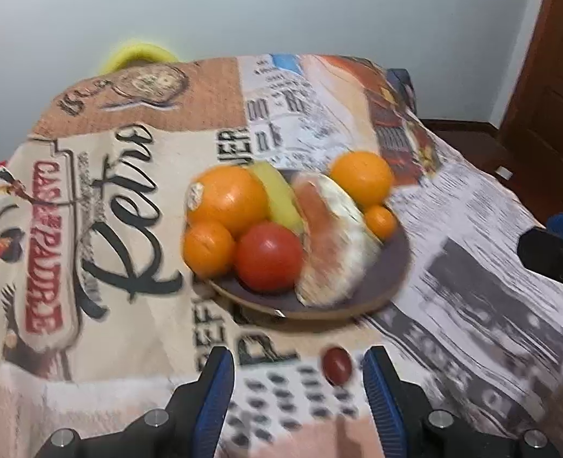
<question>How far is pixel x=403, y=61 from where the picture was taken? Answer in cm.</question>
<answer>143.6 cm.</answer>
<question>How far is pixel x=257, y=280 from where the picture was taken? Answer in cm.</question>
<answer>22.1 cm.</answer>
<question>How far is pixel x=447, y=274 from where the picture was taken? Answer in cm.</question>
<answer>27.6 cm.</answer>
